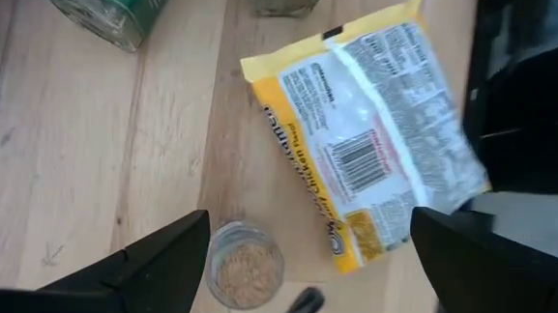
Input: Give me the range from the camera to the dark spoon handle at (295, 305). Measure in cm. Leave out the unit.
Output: 20.8
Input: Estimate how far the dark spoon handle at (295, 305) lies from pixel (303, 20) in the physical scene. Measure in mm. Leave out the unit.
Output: 191
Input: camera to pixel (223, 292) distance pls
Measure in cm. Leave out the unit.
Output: 14.4
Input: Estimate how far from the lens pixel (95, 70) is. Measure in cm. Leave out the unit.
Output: 18.4
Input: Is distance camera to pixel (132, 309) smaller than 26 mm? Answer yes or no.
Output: no
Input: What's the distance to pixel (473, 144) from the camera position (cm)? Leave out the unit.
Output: 24.1
